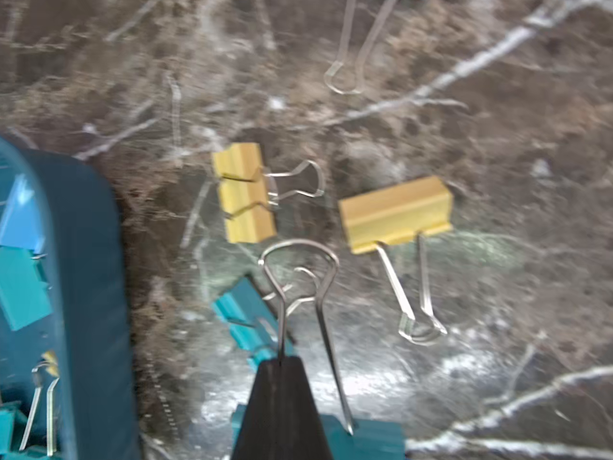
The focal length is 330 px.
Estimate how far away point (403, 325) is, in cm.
17.9
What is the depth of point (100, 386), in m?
0.171
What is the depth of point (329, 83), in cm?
18.1
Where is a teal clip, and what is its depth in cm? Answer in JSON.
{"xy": [8, 263], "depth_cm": 21.4}
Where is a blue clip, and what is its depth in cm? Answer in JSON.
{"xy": [240, 308], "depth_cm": 17.6}
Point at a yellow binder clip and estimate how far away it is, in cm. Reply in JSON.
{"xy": [401, 213], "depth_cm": 15.7}
